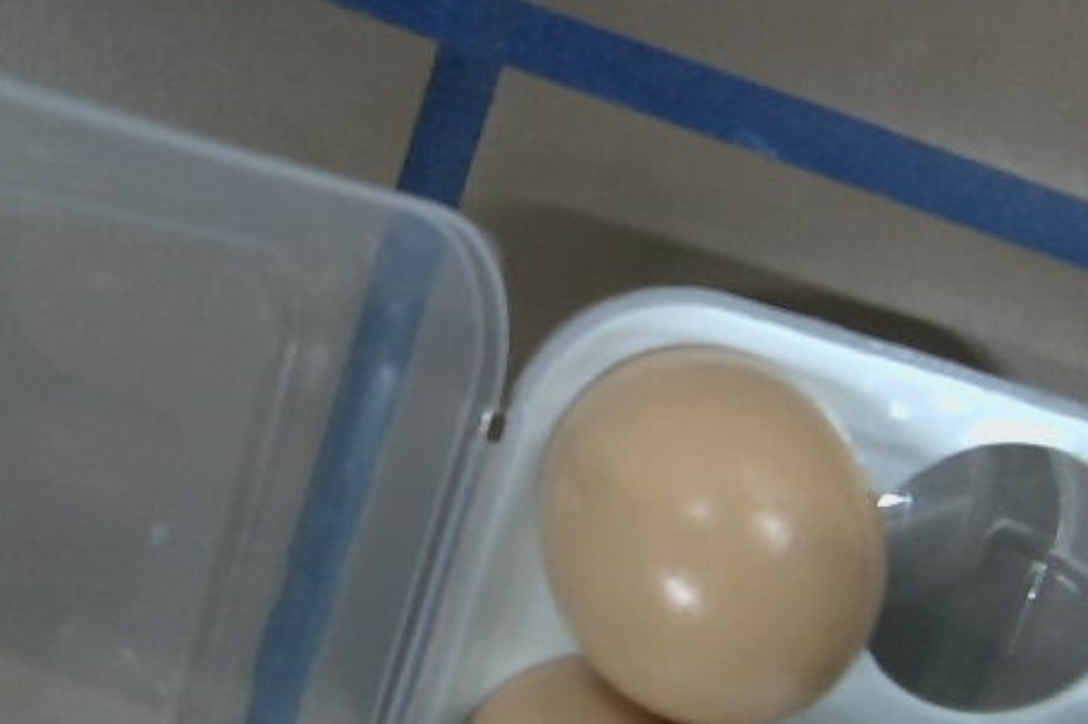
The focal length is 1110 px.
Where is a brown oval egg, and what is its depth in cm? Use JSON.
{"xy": [716, 560], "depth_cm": 12.4}
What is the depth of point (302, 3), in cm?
16.5
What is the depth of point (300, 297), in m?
0.17
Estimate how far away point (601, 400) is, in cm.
13.7
